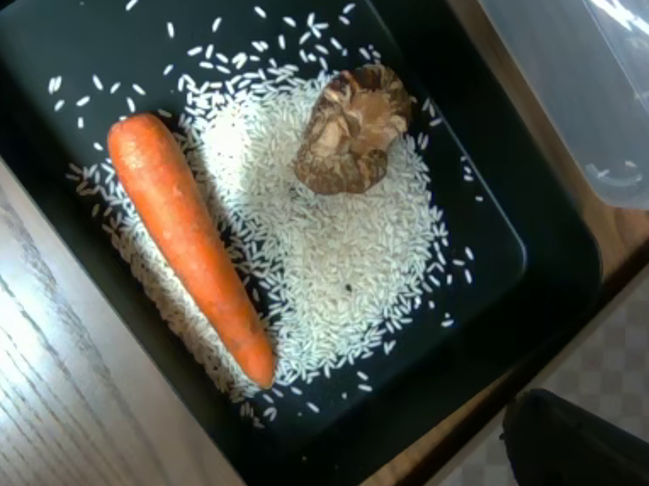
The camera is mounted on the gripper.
[INFO] Aim at the black tray at (43, 22) image vertical direction: up
[INFO] lateral move to align with the rice at (347, 243): 4.8 cm to the right
[INFO] the black tray at (43, 22) side-to-side offset: 9.2 cm to the left
[INFO] L/R of the carrot at (196, 262) w.r.t. gripper: left
